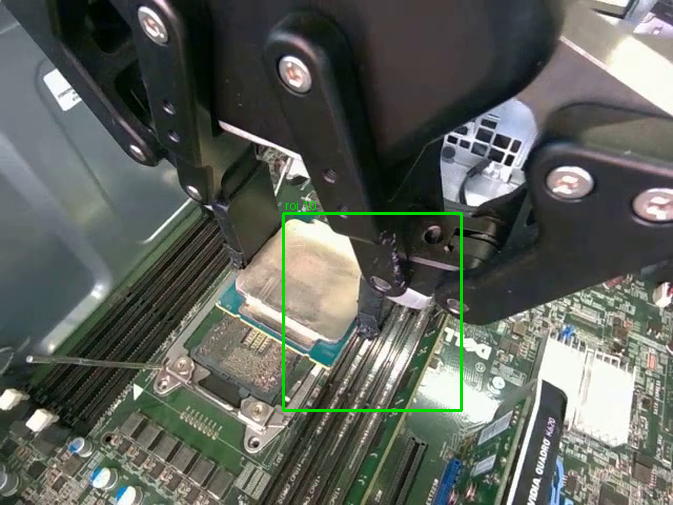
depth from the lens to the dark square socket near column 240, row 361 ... 8.5 inches.
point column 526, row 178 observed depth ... 2.6 inches.
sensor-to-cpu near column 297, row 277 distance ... 5.7 inches.
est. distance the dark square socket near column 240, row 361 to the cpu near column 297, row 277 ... 3.6 inches.
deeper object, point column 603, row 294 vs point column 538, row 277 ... Point column 603, row 294.
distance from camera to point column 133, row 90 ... 4.0 inches.
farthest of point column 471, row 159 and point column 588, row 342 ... Point column 471, row 159.
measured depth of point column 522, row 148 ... 11.8 inches.
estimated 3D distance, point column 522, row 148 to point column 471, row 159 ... 1.5 inches.
